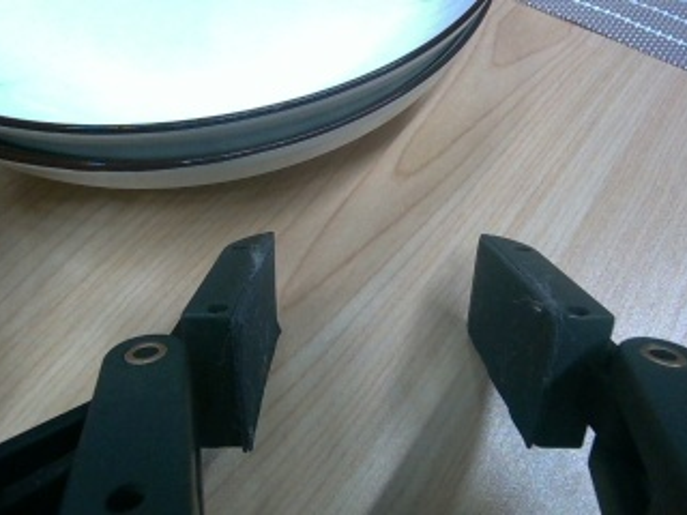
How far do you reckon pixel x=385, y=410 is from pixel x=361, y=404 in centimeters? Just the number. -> 0.5
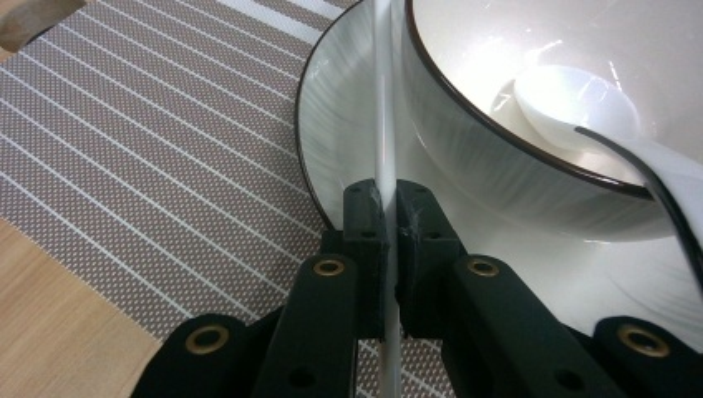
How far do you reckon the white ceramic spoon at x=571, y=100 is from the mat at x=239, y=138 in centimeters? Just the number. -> 13.8
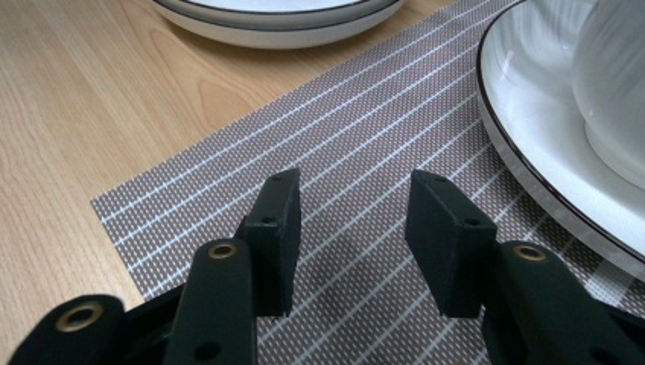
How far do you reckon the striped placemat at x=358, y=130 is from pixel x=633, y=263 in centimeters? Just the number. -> 11.1
